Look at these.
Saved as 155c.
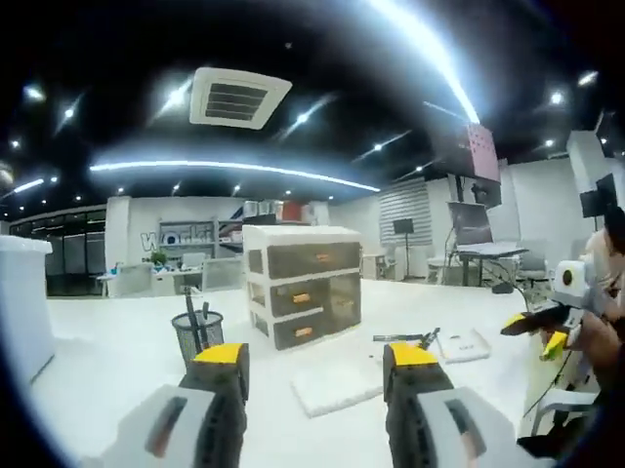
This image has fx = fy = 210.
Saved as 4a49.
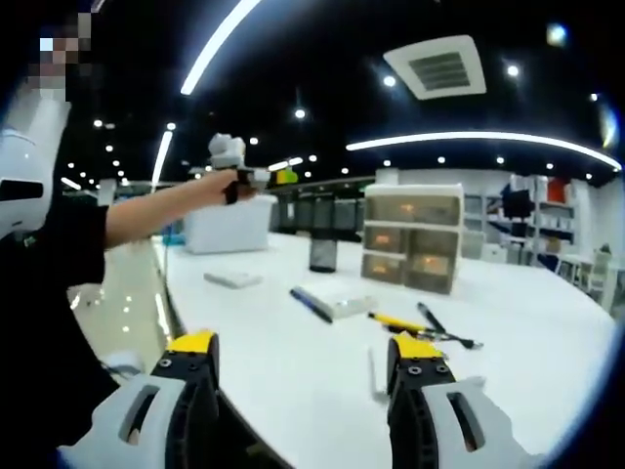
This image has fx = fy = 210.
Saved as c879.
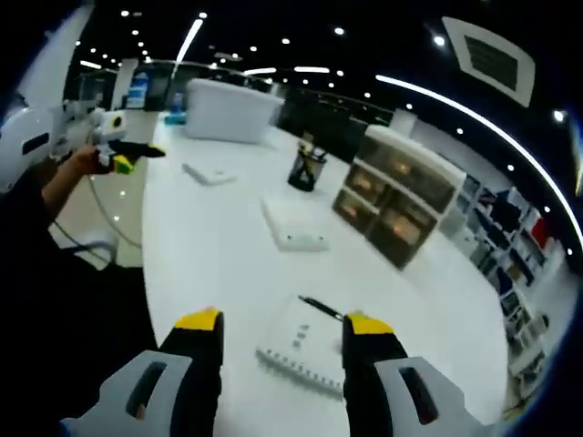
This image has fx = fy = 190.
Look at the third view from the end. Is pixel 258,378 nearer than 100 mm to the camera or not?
No.

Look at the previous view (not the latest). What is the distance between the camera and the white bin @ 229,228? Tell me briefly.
Roughly 787 mm from the viewpoint.

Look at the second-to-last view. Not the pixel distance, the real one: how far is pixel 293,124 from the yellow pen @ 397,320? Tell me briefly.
Just about 4031 mm.

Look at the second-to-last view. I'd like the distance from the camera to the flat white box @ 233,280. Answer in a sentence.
The camera is 402 mm from the flat white box @ 233,280.

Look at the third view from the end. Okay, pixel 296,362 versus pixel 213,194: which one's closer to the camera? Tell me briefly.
Should be pixel 296,362.

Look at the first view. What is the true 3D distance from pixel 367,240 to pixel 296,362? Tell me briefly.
Just about 5633 mm.

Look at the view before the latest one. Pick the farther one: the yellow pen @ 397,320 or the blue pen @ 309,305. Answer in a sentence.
That would be the blue pen.

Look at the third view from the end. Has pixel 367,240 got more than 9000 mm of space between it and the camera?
No.

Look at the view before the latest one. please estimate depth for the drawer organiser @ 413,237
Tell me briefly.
390 mm.

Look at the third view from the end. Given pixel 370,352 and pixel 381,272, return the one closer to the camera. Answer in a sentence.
Pixel 370,352 is closer.

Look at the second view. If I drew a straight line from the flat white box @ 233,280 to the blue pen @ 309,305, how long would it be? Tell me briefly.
175 mm or so.

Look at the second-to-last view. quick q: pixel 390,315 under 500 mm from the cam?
Yes.

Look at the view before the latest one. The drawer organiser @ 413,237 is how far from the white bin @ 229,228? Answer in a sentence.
It's about 662 mm.

